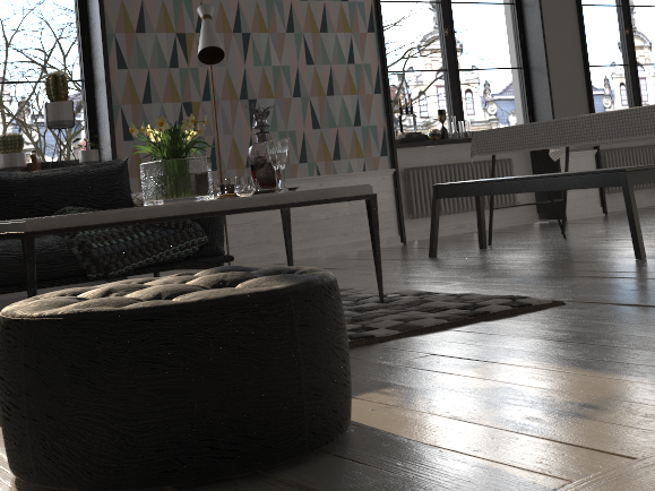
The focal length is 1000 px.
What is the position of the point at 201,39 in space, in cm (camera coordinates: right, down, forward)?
(-75, -123, 585)

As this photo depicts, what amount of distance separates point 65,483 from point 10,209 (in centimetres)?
347

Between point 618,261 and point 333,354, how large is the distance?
3333 mm

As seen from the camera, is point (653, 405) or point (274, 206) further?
point (274, 206)

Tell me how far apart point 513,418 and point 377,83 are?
5854 millimetres

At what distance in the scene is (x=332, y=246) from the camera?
7.52 metres

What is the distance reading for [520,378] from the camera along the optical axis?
254 cm

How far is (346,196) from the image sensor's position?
4.05m

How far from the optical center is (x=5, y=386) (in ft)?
6.47

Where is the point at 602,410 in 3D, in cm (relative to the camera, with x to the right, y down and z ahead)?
(57, 34, 215)

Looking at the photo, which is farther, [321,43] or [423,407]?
[321,43]

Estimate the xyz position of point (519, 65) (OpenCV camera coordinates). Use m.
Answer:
(1.73, -1.62, 8.92)

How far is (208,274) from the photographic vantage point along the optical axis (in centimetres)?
235

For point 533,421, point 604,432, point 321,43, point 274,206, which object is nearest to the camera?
point 604,432

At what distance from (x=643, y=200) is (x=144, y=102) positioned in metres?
5.37

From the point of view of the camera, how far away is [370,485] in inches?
70.3

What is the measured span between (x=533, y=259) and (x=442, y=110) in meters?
2.89

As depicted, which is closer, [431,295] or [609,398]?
[609,398]

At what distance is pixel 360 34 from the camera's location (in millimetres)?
7697

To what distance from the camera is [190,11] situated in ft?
22.6

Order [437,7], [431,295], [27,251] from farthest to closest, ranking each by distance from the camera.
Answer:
[437,7] → [431,295] → [27,251]

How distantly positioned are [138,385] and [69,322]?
17 centimetres

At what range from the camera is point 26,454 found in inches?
76.0
